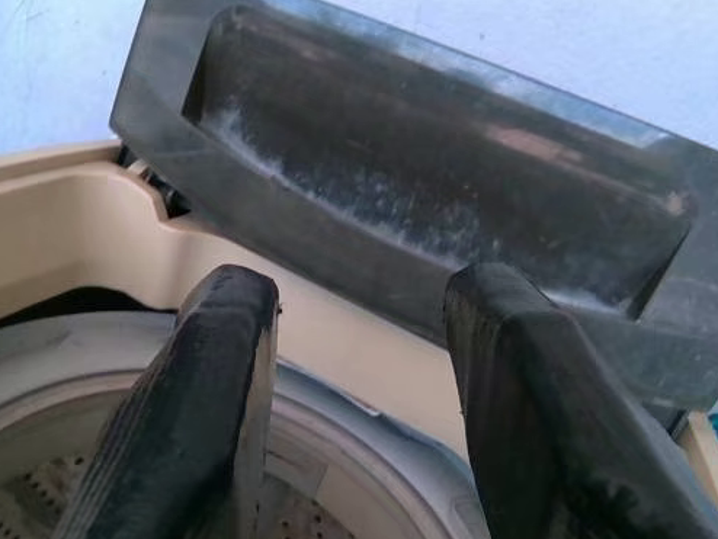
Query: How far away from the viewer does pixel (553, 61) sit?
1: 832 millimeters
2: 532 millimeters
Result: 2
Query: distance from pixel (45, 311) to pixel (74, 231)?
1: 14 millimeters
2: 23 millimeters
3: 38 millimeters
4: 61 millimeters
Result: 4
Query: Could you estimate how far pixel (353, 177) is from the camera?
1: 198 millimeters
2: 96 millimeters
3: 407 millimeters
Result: 3
